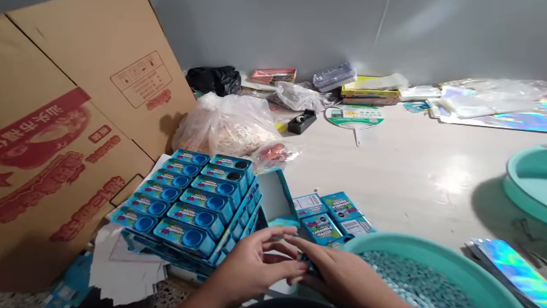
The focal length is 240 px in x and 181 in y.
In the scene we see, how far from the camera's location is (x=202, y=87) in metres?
1.128

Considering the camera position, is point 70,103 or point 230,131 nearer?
point 70,103

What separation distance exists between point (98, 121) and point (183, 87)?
398mm

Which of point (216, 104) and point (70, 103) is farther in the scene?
point (216, 104)

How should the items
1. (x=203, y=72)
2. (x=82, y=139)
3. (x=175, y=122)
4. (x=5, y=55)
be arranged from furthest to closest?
(x=203, y=72), (x=175, y=122), (x=82, y=139), (x=5, y=55)

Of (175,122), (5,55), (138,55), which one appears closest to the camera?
(5,55)

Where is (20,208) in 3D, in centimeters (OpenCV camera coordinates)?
(-61.0, 17.7, 49.0)

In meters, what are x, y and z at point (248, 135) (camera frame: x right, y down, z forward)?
(-0.101, -0.096, 0.888)

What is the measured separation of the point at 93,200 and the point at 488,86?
1.565 m

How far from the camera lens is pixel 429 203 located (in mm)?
808

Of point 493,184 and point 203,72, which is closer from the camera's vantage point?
point 493,184

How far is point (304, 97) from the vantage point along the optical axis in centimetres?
106.6

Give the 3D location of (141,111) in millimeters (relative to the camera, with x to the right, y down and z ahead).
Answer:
(-454, -190, 725)

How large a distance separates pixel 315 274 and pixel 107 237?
711 millimetres

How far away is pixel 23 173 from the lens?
1.523 ft

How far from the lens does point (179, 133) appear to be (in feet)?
2.994

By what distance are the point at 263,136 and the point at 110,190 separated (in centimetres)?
59.6

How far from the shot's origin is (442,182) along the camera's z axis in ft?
2.887

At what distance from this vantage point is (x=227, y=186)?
0.417 meters

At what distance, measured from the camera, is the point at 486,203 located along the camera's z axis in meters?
0.813

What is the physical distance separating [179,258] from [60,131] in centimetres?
49.0

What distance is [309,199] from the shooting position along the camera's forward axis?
779 mm

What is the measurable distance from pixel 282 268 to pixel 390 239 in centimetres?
39.6
